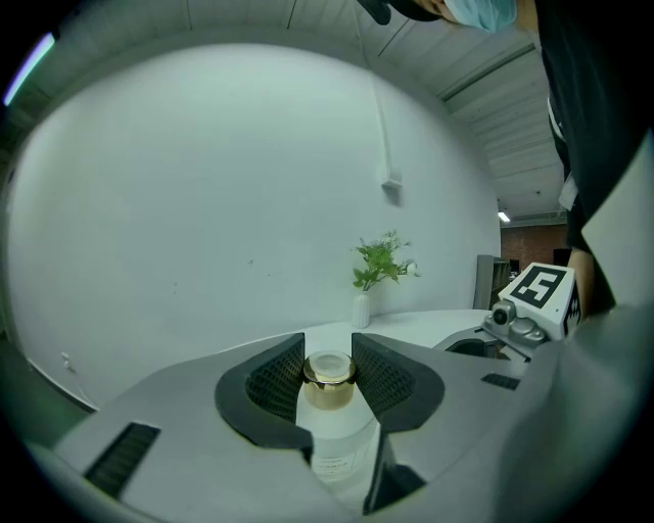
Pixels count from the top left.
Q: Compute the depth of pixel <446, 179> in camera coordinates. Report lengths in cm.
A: 81.4
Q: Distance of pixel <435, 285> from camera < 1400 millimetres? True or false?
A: True.
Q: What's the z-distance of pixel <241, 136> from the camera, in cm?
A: 41.6
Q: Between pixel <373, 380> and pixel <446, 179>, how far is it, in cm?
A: 122.9
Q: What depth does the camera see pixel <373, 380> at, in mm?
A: 78
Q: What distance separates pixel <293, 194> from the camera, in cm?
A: 48.8
